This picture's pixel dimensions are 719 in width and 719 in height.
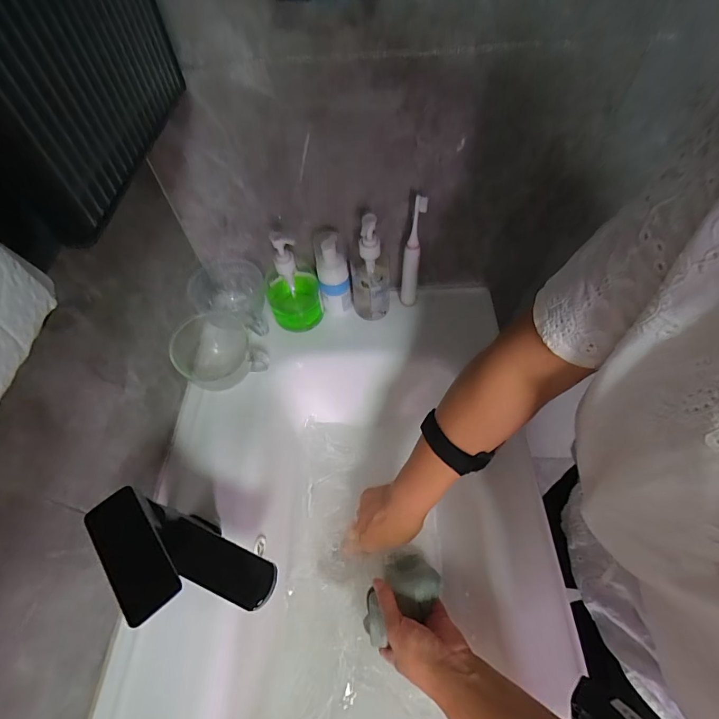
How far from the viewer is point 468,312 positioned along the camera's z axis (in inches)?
25.74

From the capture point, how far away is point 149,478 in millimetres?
464

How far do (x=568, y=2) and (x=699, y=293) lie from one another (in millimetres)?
351

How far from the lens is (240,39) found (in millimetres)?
373

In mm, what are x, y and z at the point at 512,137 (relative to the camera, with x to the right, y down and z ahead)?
(186, -269, 466)

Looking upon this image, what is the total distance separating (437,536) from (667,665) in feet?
1.028

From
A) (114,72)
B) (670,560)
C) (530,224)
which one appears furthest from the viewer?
(530,224)

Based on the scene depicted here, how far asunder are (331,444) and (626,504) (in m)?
0.435

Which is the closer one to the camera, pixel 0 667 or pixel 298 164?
pixel 0 667

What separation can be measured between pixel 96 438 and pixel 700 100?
29.58 inches

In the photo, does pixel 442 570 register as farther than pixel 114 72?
Yes

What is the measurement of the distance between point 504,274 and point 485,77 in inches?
11.77

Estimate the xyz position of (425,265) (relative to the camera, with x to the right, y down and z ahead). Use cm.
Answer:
(10.8, -15.2, 62.3)

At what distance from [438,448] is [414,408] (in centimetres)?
22.5

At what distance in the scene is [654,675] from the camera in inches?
13.50

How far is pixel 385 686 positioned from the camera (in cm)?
45.3

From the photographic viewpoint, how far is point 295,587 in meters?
0.513

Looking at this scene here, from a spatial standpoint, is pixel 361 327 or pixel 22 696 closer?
pixel 22 696

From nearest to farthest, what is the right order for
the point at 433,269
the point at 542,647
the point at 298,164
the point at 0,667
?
1. the point at 0,667
2. the point at 542,647
3. the point at 298,164
4. the point at 433,269

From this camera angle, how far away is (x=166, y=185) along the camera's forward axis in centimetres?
51.2

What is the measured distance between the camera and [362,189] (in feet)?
1.645

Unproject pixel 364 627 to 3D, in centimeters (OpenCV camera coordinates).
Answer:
(0.6, 32.2, 46.2)

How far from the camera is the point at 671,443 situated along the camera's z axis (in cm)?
22.0
